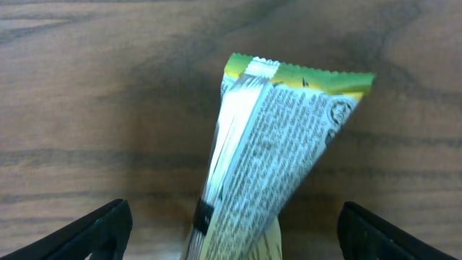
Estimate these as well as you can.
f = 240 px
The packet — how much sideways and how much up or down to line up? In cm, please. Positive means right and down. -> [2.0, -4.6]
